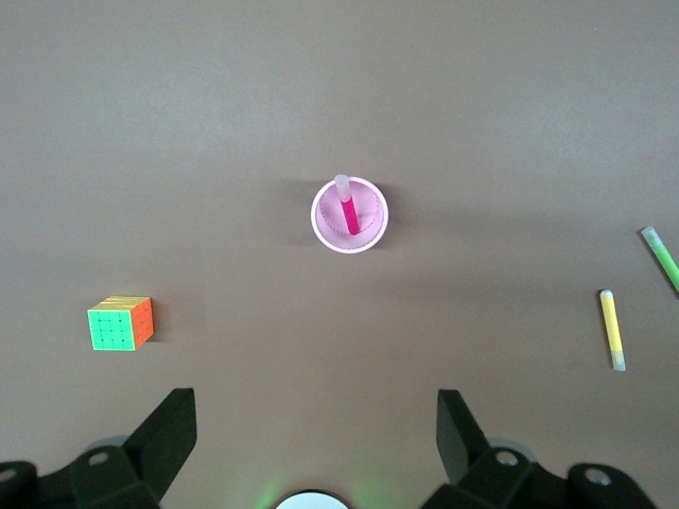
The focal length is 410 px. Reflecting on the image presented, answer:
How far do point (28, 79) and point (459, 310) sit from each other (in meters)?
0.674

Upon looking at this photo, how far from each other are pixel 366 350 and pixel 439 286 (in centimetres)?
14.7

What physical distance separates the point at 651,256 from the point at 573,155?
0.637 feet

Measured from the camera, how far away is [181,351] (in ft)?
2.078

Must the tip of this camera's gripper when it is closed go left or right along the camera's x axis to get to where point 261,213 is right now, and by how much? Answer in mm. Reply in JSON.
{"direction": "left", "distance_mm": 104}

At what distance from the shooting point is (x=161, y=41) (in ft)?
1.737

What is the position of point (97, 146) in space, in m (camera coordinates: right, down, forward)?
(-0.338, -0.155, 0.562)

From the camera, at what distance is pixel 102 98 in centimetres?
54.7

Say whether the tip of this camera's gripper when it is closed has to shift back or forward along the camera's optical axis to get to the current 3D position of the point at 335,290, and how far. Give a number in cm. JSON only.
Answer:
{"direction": "forward", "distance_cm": 44.2}

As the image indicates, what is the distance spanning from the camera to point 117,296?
61.3cm

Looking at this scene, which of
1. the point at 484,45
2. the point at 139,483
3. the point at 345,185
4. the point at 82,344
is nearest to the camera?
the point at 139,483

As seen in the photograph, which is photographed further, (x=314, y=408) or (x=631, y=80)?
(x=314, y=408)

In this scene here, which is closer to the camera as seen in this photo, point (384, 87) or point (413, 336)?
point (384, 87)

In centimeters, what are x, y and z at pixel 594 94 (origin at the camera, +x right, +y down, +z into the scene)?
(33.2, -21.7, 53.7)

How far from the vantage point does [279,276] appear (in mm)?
603

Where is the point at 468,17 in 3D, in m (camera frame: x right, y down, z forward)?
(0.160, -0.307, 0.517)

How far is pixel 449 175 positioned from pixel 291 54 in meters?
0.264

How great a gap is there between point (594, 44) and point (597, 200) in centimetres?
20.3

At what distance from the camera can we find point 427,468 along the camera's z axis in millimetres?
677

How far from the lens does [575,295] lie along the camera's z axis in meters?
0.605

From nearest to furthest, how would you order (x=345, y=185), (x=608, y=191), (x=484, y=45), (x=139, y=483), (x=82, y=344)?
(x=139, y=483) → (x=345, y=185) → (x=484, y=45) → (x=608, y=191) → (x=82, y=344)

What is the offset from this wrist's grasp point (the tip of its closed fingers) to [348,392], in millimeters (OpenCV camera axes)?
(20, 148, 481)

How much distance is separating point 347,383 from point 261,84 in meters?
0.452

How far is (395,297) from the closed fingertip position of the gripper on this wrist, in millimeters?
453

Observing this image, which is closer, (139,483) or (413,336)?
(139,483)

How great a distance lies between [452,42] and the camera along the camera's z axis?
1.722ft

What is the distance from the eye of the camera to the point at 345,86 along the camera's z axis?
0.540 metres
